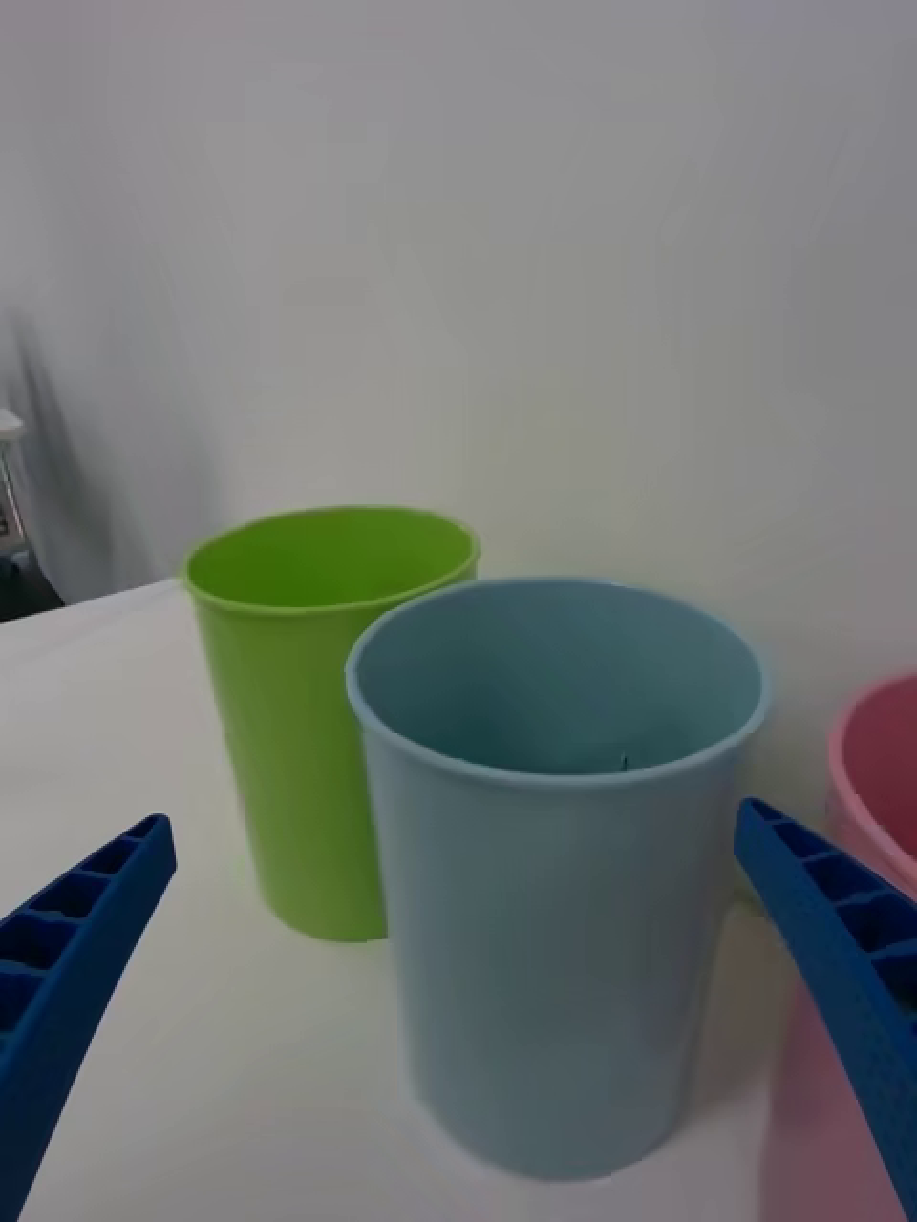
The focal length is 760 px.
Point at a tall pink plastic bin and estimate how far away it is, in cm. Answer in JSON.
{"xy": [818, 1108], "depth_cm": 25.0}
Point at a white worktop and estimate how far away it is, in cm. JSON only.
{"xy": [191, 1070], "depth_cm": 37.8}
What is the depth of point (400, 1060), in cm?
38.0
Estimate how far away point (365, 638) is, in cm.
32.0
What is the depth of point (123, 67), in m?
0.871
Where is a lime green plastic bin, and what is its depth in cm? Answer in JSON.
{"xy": [325, 707], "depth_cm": 37.0}
